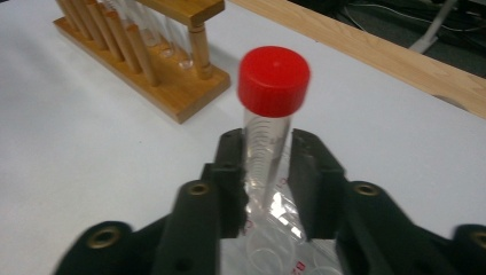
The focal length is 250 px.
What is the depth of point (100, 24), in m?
0.222
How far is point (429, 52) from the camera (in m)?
1.321
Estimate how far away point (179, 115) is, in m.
0.213
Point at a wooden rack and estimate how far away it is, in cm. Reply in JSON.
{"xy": [179, 88], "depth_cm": 22.9}
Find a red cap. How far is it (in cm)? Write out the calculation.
Pixel: (274, 68)
Edges: (264, 116), (280, 47)
Apparent span = sqrt((280 - 264)^2 + (116 - 47)^2) = 71 px
Actual span ≈ 1.7 cm
Distance from the camera = focal length * actual span / apparent span = 250 * 1.7 / 71 = 6.0 cm
